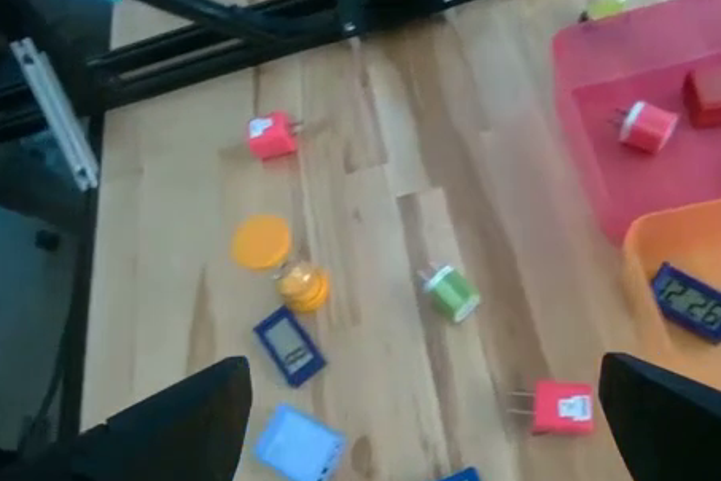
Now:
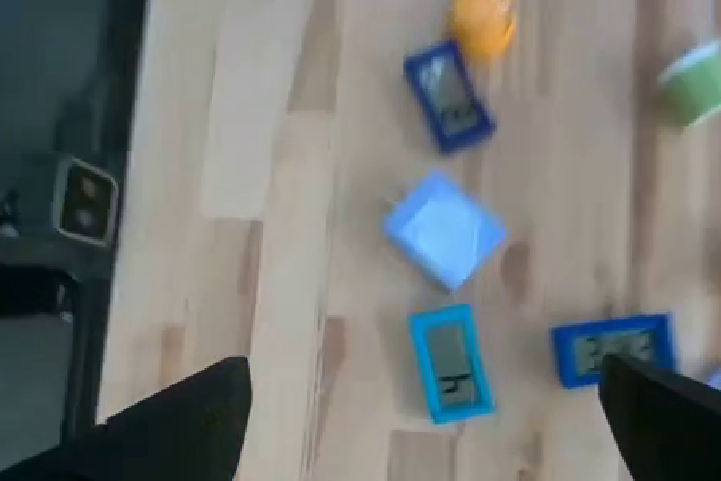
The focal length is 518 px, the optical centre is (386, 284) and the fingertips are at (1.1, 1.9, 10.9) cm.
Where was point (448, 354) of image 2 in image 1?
out of view
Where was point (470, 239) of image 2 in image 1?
[319, 446]
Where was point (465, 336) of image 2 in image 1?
out of view
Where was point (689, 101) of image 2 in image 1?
[446, 304]
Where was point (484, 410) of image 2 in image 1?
out of view
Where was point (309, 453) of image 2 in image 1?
out of view
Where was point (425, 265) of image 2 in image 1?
[289, 476]
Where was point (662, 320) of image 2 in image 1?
[472, 473]
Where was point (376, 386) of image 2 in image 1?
out of view
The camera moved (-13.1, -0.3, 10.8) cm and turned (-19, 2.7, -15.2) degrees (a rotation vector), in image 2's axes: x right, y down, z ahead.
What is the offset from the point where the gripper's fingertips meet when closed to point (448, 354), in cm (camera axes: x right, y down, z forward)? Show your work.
In image 1: out of view, so can't triangulate
Estimated depth ≈ 29.3 cm
Right of the camera = (x − centre x) × depth / focal length = (448 − 386) × 29.3 / 518 = 3.5 cm
Down from the camera = (y − centre y) × depth / focal length = (354 − 284) × 29.3 / 518 = 4.0 cm
From the fingertips = (right, down, depth) − fingertips = (3.5, 4.0, 29.3) − (1.1, 1.9, 10.9) = (2.4, 2.1, 18.4) cm
Between the fingers? no
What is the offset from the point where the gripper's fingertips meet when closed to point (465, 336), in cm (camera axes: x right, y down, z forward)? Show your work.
In image 1: out of view, so can't triangulate
Estimated depth ≈ 29.3 cm
Right of the camera = (x − centre x) × depth / focal length = (465 − 386) × 29.3 / 518 = 4.5 cm
Down from the camera = (y − centre y) × depth / focal length = (336 − 284) × 29.3 / 518 = 2.9 cm
From the fingertips = (right, down, depth) − fingertips = (4.5, 2.9, 29.3) − (1.1, 1.9, 10.9) = (3.4, 1.0, 18.4) cm
Between the fingers? no
